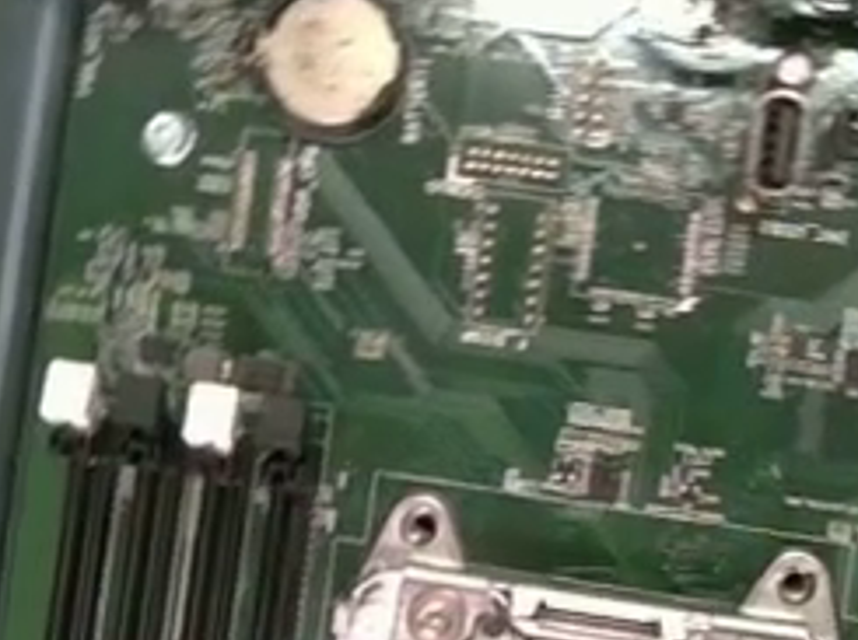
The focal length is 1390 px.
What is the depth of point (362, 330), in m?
0.207
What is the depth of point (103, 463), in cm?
20.3
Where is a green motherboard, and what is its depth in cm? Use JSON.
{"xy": [772, 271], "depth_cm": 20.3}
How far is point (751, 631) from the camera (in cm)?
19.8
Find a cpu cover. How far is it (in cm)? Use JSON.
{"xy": [579, 638], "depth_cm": 19.9}
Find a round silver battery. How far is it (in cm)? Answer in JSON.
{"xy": [323, 61], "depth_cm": 20.1}
